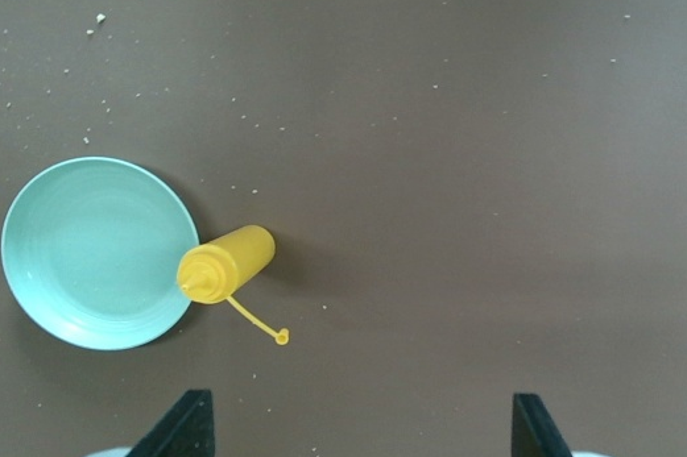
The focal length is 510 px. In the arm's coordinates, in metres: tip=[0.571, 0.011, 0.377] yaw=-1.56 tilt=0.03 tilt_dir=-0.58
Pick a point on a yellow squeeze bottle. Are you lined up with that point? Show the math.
Yellow squeeze bottle: at (218, 266)
Where the gripper would land: (383, 242)
Error right in the picture ≈ -0.124 m
Error up in the picture ≈ 0.004 m
Picture right, in the arm's axes = (cos(yaw), sin(yaw)) = (cos(-1.56), sin(-1.56)) = (0.011, -1.000)
Picture up, in the arm's axes = (-sin(yaw), cos(yaw)) = (1.000, 0.011)
Move = error right · picture right + error up · picture up = -0.124 · (0.011, -1.000) + 0.004 · (1.000, 0.011) = (0.003, 0.124) m
New position = tip + move = (0.571, 0.011) + (0.003, 0.124) = (0.574, 0.135) m
Distance to move = √(0.003² + 0.124²) = 0.124 m
Lined up (within 0.02 m)? 0.124 ≥ 0.02, so no
